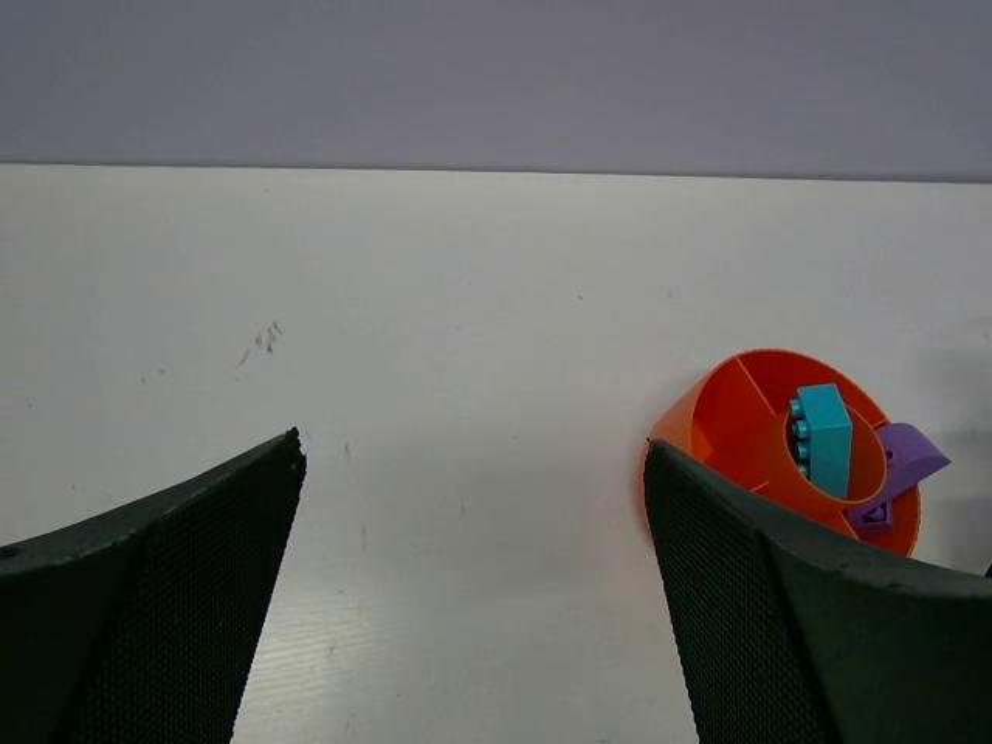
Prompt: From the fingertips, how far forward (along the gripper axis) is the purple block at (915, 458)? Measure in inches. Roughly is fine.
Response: Depth-wise, along the approach, the purple block at (915, 458) lies in front of the fingers by 4 inches.

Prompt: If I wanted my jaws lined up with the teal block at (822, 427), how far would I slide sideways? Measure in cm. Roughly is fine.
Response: Measured left/right from the fingertips, the teal block at (822, 427) sits 17 centimetres right.

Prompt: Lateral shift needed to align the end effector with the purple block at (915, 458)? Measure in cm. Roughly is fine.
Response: To be in line with the purple block at (915, 458), the fingertips should slide 24 centimetres right.

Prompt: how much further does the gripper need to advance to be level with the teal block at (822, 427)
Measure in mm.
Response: The approach-axis offset between the TCP and the teal block at (822, 427) is 92 millimetres.

